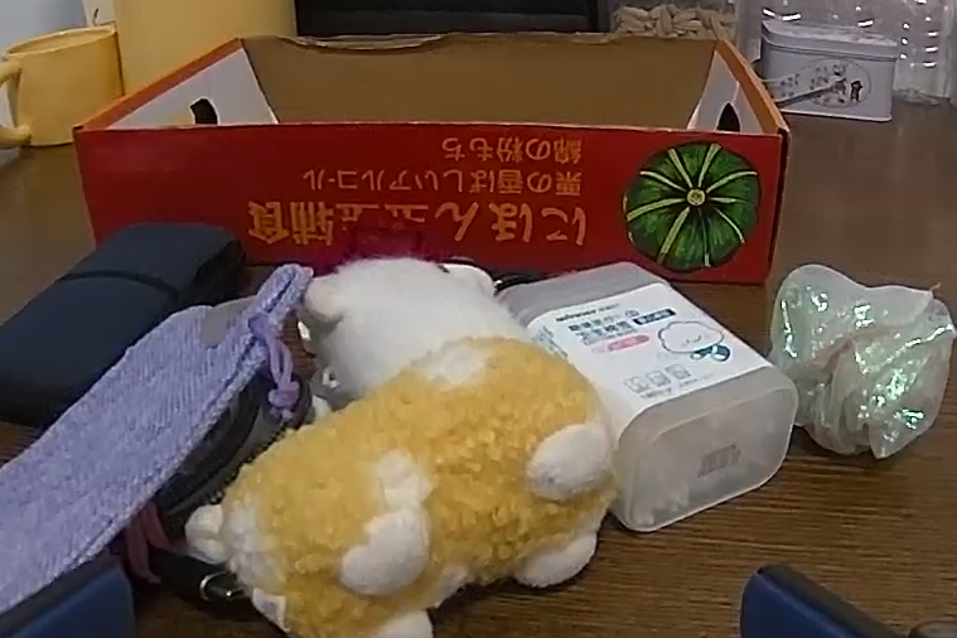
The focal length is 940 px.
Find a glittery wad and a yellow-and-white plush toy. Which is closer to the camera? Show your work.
Glittery wad: at (861, 352), depth ≈ 26.3 cm
Yellow-and-white plush toy: at (462, 465), depth ≈ 21.3 cm
Comparison: 21.3 < 26.3
Closer to the camera: yellow-and-white plush toy
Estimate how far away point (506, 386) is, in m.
0.23
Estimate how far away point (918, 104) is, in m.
0.70
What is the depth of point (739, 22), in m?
0.68
